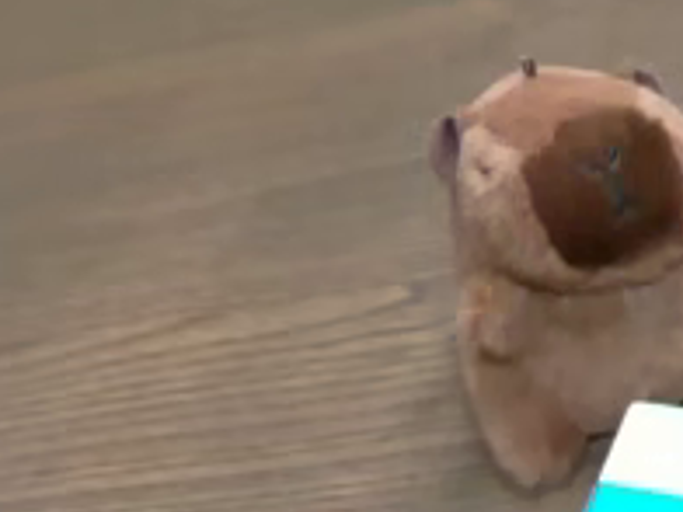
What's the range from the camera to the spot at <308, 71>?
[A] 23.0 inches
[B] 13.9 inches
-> A
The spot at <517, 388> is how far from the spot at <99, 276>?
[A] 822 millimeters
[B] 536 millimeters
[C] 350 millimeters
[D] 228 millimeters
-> D
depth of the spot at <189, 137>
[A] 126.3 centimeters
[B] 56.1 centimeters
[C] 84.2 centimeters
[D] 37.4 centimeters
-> B
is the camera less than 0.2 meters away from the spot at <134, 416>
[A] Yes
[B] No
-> B
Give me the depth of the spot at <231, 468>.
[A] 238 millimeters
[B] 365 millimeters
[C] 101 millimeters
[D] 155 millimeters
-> B
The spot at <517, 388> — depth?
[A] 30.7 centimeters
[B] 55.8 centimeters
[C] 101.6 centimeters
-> A
